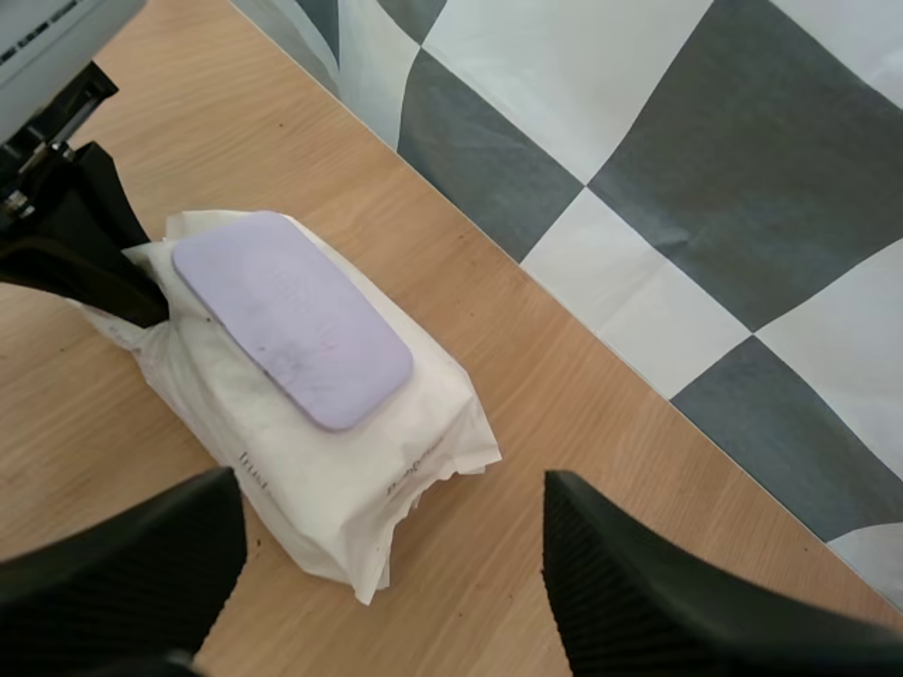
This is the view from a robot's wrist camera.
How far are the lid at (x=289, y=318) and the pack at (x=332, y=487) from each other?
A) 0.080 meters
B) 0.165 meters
A) 0.080 meters
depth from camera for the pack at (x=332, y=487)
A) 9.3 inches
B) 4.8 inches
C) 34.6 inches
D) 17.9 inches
A) 9.3 inches
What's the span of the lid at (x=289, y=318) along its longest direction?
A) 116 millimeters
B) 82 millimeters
A) 116 millimeters
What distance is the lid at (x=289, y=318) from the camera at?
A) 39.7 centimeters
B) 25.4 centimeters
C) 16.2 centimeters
B) 25.4 centimeters
